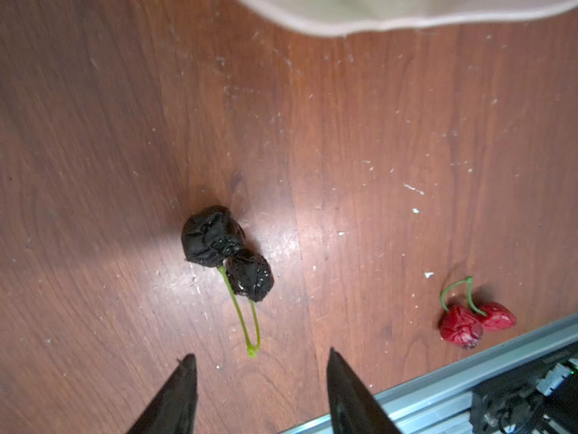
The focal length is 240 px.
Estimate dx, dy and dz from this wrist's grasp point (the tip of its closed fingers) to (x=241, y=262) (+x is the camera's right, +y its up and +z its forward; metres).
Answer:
(-0.016, 0.030, 0.043)

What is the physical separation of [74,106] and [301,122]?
11.2 centimetres

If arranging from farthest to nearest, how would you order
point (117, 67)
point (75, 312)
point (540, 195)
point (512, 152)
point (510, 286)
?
point (510, 286)
point (540, 195)
point (512, 152)
point (75, 312)
point (117, 67)

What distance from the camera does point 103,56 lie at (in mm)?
103

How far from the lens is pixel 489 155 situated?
7.55 inches

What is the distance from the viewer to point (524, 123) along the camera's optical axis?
0.193 meters

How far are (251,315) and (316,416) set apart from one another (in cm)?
12.2

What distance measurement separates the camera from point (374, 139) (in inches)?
6.25

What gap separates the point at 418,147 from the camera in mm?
171

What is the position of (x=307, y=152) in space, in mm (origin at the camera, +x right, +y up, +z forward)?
(10, 35, 146)

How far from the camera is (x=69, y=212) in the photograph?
114mm

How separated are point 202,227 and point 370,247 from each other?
0.394ft

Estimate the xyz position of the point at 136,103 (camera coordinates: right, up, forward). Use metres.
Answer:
(-0.074, 0.051, 0.112)

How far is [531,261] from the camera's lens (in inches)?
9.54

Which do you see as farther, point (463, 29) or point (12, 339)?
point (463, 29)

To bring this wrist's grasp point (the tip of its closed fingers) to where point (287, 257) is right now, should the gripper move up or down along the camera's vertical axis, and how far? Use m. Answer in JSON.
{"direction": "up", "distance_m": 0.029}

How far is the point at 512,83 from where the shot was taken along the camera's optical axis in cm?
18.0

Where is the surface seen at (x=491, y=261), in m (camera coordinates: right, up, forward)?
(0.171, -0.036, 0.226)

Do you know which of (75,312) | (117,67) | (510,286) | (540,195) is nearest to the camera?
(117,67)

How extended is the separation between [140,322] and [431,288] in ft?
0.726

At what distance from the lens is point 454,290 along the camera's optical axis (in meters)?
0.222

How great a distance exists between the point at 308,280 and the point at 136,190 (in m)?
0.120

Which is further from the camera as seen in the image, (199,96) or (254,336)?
(254,336)

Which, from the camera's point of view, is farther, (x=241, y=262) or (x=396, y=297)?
(x=396, y=297)

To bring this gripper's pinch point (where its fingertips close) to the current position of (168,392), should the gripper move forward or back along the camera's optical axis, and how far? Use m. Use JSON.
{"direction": "back", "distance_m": 0.023}

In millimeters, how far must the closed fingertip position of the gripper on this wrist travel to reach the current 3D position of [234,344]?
86

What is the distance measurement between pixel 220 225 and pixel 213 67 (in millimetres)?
73
